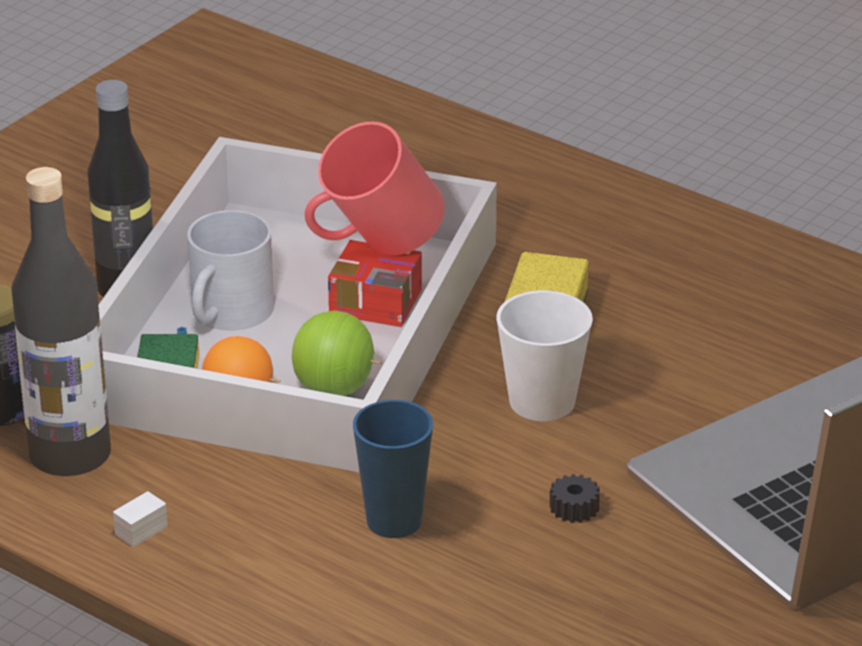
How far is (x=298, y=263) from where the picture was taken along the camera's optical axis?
2866 mm

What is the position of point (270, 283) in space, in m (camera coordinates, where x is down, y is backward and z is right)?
(-0.038, -2.773, -0.158)

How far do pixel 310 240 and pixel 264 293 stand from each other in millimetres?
151

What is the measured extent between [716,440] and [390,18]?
230.4 cm

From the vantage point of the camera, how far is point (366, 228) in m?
2.75

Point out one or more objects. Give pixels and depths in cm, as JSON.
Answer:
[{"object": "cup", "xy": [393, 464], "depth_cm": 245.3}, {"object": "box", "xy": [374, 283], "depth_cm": 275.2}]

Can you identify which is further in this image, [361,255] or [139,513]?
[361,255]

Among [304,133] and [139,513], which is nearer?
[139,513]

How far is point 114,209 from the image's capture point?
2.75 m

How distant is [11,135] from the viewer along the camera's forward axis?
3.08 m

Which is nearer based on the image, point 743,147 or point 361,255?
point 361,255

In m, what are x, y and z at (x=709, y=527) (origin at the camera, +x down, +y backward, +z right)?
(0.182, -2.506, 0.248)

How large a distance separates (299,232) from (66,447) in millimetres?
447

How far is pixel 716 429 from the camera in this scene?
262.2cm

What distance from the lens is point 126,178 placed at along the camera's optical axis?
273.4 cm

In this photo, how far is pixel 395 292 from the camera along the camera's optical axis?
2.75 metres

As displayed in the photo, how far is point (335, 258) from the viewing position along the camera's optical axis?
287.2cm

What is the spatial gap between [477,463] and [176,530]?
0.29m
